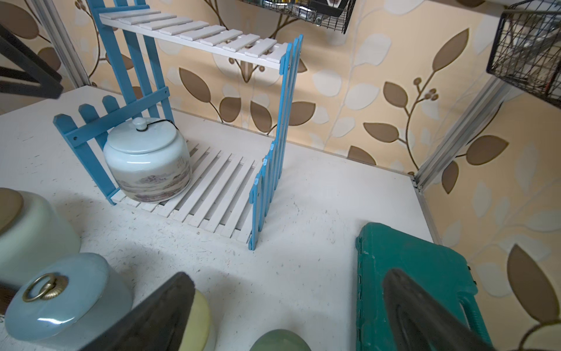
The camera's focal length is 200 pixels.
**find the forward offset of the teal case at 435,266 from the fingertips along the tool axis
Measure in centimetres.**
17.7 centimetres

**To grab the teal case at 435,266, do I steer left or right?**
right

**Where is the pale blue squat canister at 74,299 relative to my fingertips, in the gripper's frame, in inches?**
left by 9.0 inches, down by 4.8 inches and forward by 2.7 inches

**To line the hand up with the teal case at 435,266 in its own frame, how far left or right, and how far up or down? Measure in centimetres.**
right by 25.9 centimetres and down by 20.2 centimetres

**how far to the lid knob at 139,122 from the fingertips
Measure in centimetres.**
35.3 centimetres

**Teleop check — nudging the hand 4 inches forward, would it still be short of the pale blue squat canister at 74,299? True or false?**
false

